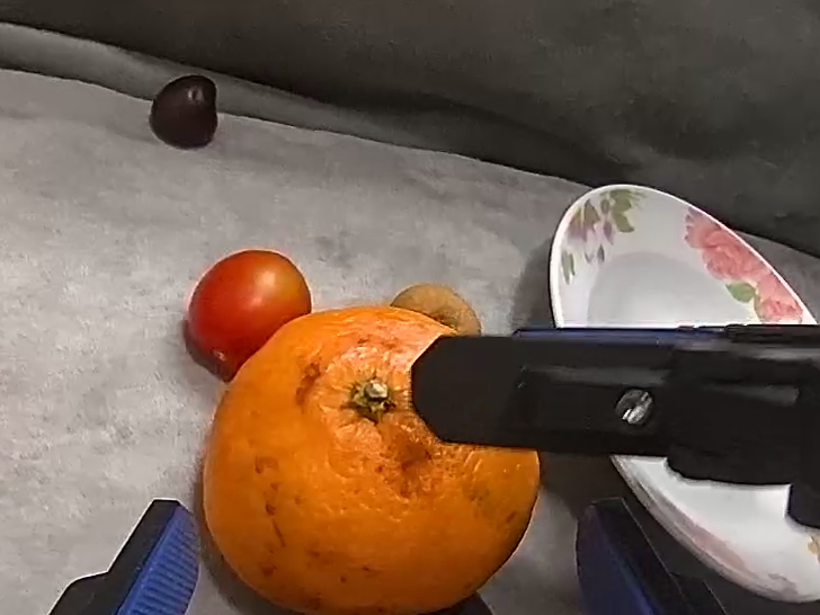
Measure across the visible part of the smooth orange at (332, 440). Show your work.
Real size ≈ 6.5 cm
Edges: (265, 344), (449, 605)
Apparent size = √((449 − 265)² + (605 − 344)²) = 319 px
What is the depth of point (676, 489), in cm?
21.6
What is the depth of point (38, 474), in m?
0.14
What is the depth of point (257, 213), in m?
0.22
